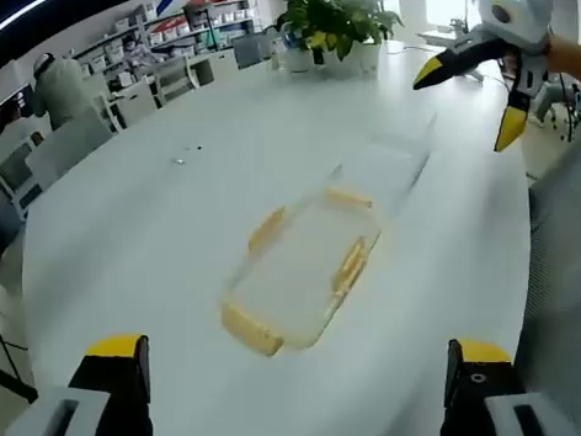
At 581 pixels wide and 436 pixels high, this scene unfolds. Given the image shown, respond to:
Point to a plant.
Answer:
(335, 22)

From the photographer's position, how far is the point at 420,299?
0.689 feet

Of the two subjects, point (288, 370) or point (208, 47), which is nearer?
point (288, 370)

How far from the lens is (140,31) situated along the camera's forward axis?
3813 millimetres

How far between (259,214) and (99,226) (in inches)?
13.04

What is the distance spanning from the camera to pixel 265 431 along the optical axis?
15.3 centimetres

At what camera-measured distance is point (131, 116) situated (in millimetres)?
2424

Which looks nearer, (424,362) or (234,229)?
(424,362)

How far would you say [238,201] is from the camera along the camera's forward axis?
1.185 feet

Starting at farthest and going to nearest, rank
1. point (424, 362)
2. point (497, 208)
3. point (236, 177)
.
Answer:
1. point (236, 177)
2. point (497, 208)
3. point (424, 362)

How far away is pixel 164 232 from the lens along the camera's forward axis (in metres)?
0.345

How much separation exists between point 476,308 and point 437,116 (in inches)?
17.38

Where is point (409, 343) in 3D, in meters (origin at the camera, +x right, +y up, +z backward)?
(0.099, -0.105, -0.185)

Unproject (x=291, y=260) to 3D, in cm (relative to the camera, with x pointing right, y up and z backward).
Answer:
(0.0, -4.5, -27.1)

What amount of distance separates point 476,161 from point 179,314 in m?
0.473

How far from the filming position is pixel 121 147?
27.82 inches

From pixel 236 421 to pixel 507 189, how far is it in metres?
0.438

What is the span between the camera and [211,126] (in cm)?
61.0

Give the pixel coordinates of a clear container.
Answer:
[307, 270]
